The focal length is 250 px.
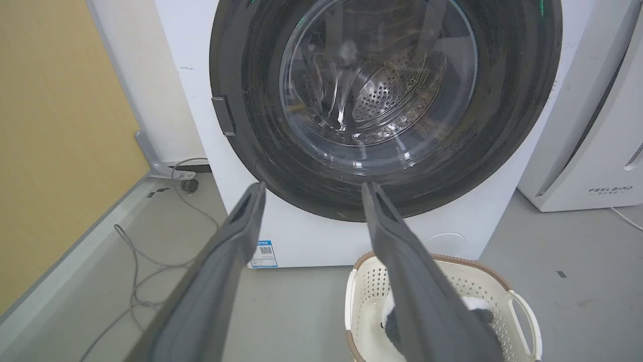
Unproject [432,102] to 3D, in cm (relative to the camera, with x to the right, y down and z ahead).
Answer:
(19.9, -12.9, 42.7)

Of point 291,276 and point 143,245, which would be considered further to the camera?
point 143,245

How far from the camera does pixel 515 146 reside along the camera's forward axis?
1.250ft

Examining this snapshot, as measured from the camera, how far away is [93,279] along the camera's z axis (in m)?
0.702

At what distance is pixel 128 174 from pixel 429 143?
1.042 metres

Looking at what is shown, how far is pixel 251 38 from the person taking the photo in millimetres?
329

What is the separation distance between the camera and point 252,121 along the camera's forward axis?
393mm

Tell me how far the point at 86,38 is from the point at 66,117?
266 millimetres

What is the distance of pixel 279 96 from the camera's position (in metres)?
0.402

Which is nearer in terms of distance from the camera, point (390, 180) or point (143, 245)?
point (390, 180)

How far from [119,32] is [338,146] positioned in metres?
0.880

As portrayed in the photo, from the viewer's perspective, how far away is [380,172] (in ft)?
1.529

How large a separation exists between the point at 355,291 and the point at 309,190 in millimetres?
220

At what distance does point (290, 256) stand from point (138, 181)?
754 mm

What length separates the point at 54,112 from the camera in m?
0.652

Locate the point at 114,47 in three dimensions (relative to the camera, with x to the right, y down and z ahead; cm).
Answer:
(-70.8, -44.6, 81.2)

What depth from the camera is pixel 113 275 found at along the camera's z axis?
71.0cm

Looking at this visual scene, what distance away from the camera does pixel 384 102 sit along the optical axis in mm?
440

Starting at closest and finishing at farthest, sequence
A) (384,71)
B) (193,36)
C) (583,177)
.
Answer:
(193,36) → (384,71) → (583,177)

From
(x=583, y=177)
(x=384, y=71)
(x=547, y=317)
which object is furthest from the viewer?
(x=583, y=177)

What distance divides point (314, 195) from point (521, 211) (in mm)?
758

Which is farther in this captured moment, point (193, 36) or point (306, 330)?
point (306, 330)

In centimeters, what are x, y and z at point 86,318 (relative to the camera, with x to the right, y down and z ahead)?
(-60.7, 37.1, 60.4)
